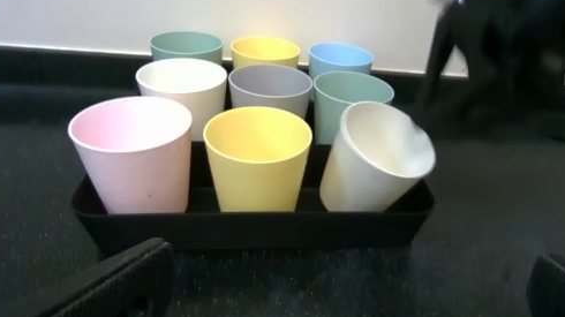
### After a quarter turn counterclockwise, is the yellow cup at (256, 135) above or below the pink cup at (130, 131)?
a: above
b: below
a

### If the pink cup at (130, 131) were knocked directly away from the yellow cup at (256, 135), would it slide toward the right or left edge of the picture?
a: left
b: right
a

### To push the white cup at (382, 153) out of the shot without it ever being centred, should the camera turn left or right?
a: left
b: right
a

